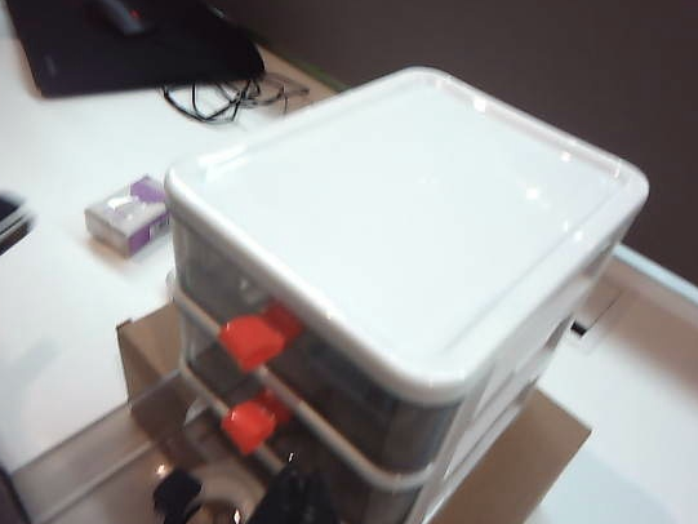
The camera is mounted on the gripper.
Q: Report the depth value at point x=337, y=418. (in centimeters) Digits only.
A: 19.9
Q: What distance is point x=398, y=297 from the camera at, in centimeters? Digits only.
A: 18.0
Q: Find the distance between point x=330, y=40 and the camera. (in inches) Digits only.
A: 29.0
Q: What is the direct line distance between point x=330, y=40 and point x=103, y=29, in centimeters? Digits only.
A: 30.4
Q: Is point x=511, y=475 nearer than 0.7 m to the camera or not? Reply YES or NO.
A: YES
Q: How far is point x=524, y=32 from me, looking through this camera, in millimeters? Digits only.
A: 559
